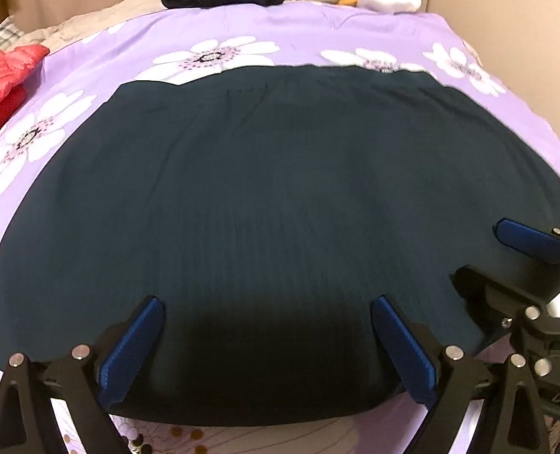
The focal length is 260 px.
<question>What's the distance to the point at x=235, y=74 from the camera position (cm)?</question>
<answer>26.4 centimeters</answer>
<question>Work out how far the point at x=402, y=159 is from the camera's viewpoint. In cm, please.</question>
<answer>17.1 centimeters</answer>
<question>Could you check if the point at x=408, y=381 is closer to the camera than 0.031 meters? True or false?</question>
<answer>false</answer>
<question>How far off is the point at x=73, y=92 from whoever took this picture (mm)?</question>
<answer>327 millimeters</answer>
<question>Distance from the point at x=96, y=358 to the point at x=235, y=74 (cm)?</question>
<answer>29.8 centimeters</answer>
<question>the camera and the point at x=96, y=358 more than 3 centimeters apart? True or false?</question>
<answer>true</answer>
